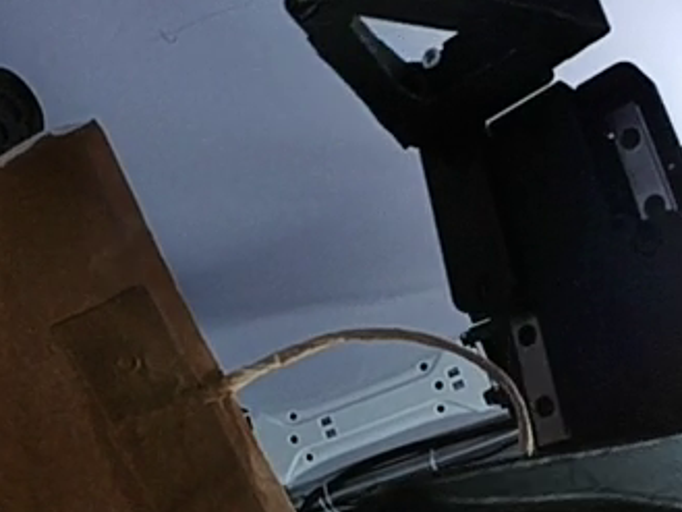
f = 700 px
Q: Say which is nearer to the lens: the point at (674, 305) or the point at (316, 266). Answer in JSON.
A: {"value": "point at (674, 305)"}
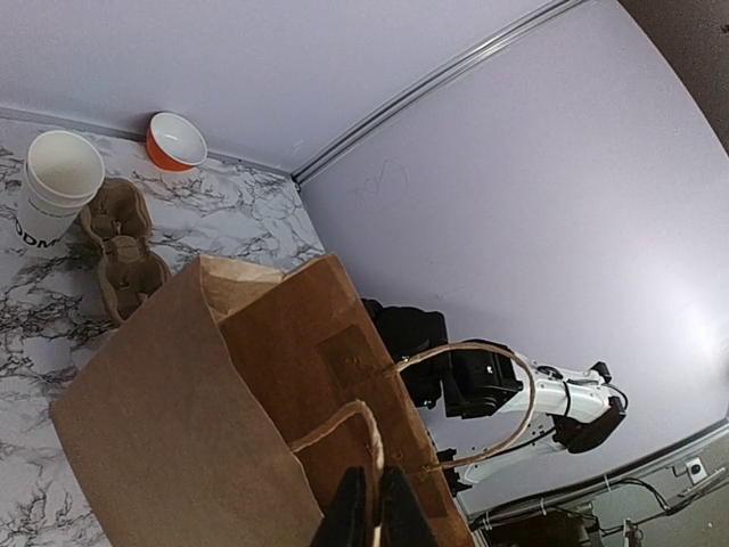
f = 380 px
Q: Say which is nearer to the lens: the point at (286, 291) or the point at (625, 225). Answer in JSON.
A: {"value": "point at (286, 291)"}
